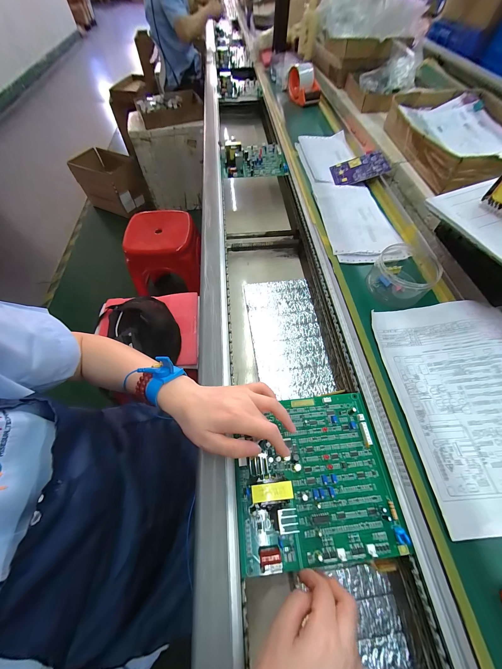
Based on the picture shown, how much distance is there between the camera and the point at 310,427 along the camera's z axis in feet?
1.045

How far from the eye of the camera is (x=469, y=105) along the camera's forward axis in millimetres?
592

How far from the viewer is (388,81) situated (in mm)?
724

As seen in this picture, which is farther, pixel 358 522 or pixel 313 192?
pixel 313 192

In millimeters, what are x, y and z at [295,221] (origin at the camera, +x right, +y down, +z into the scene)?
(120, -304, 626)

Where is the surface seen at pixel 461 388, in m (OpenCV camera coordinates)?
(0.290, 0.075, 0.323)

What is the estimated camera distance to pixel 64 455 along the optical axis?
0.223 metres

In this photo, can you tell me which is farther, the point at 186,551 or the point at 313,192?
the point at 313,192

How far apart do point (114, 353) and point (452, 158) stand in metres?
0.714

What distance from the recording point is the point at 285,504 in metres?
0.277

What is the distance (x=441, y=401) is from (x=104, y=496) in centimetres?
42.8

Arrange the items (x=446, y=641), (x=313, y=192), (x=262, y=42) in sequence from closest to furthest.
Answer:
(x=446, y=641) < (x=313, y=192) < (x=262, y=42)

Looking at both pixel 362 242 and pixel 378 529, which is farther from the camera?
pixel 362 242

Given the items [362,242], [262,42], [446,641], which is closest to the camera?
[446,641]

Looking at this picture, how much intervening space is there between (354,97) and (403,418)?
1.008 m

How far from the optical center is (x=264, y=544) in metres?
0.260

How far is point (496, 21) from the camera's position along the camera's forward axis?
1496mm

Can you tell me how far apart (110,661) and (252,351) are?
453 millimetres

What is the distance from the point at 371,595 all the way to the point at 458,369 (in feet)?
1.062

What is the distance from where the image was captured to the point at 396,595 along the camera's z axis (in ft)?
1.001

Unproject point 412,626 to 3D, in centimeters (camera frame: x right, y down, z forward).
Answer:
(20.3, 36.8, 29.5)

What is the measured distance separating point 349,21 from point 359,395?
1382 millimetres

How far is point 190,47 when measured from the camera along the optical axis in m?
1.678
